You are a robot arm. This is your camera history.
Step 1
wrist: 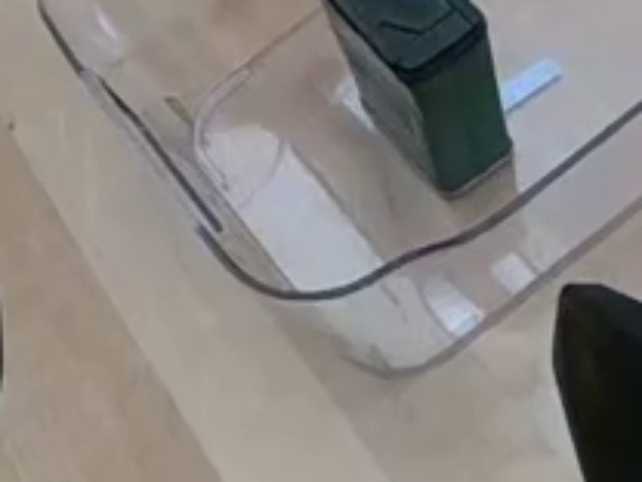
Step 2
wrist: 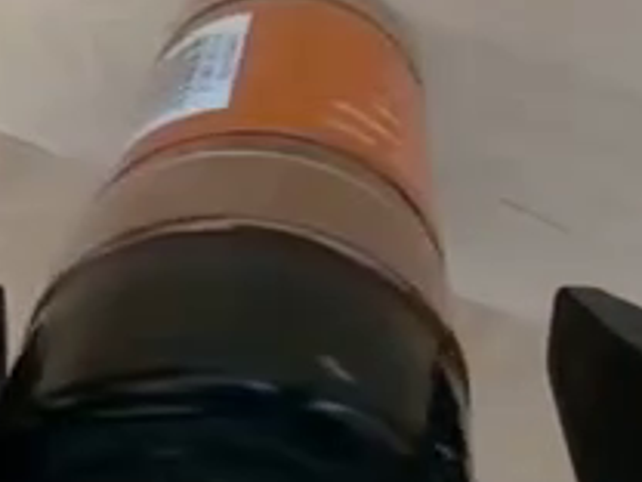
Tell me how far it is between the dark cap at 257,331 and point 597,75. Measured point to point, the dark cap at 257,331 and point 597,75 are 10.5 centimeters apart.
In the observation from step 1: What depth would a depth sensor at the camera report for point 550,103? Point 550,103 appears at a camera distance of 37.6 centimeters.
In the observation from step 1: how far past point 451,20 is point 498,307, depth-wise Taking point 451,20 as the reference, point 498,307 is farther away by 5.3 centimeters.
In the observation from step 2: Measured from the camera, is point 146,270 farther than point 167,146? no
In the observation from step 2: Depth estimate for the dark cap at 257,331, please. The camera is separated from the dark cap at 257,331 by 8.4 centimeters.
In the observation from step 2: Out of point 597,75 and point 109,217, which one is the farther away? In terms of distance to the camera, between point 597,75 and point 109,217 the larger belongs to point 597,75.
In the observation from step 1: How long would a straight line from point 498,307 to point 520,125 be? The vector from point 498,307 to point 520,125 has a length of 7.0 centimeters.
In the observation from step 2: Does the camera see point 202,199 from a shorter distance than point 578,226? yes
